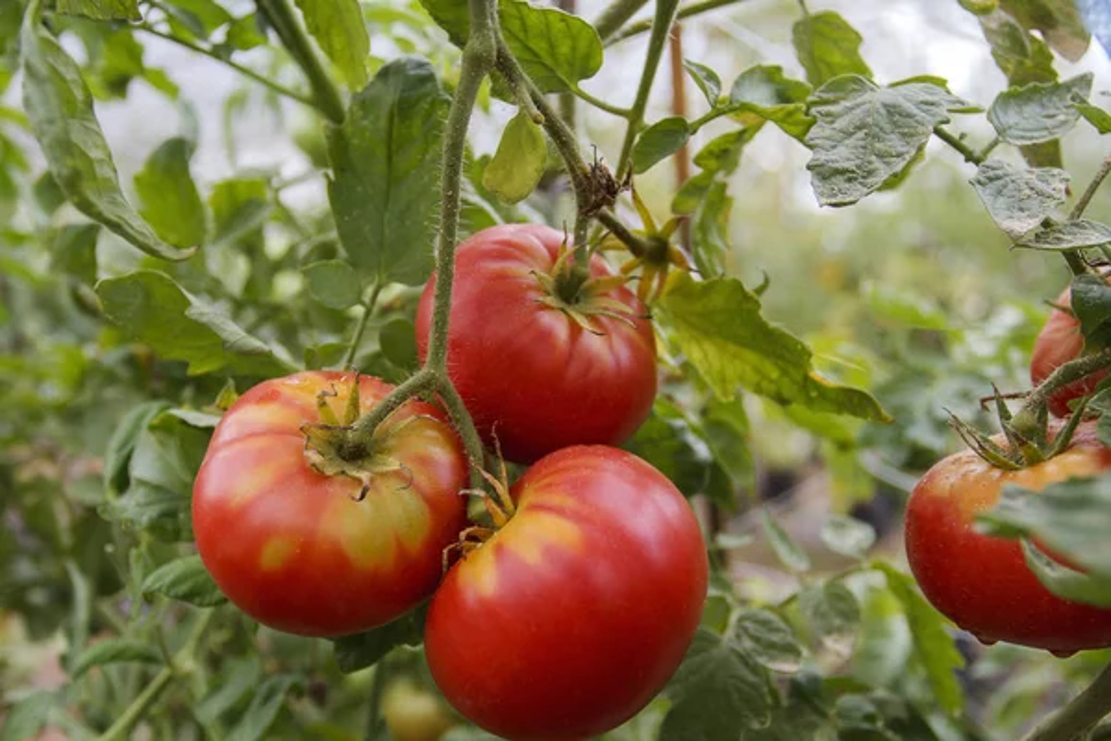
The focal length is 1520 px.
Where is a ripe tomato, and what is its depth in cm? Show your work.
Position in the image: (321, 515)
Edges: (193, 502), (465, 519)
Apparent size = sqrt((465 - 193)**2 + (519 - 502)**2) = 273 px
Physical size ~ 8.0 cm
Distance = focal length * physical size / apparent size = 1520 * 8.0 / 273 = 44.5 cm
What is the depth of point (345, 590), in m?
0.44
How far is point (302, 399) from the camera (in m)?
0.47
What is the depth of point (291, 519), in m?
0.44
